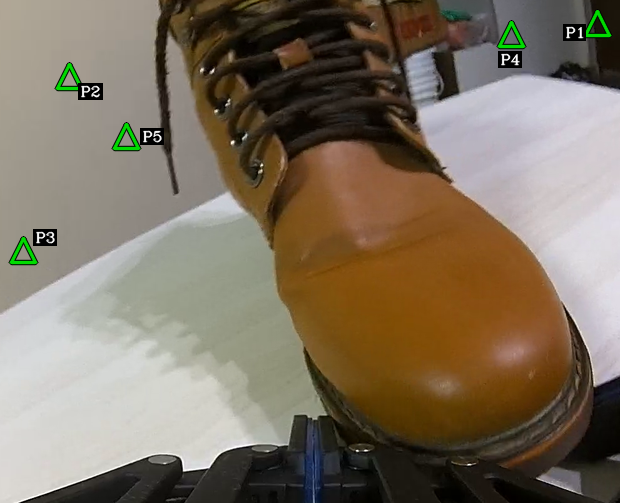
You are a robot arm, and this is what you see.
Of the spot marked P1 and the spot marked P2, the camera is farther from the spot marked P1.
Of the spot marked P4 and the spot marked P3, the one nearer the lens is the spot marked P3.
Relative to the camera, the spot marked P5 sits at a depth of 168 cm.
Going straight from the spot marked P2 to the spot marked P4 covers 227 cm.
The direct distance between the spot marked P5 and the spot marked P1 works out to 318 cm.
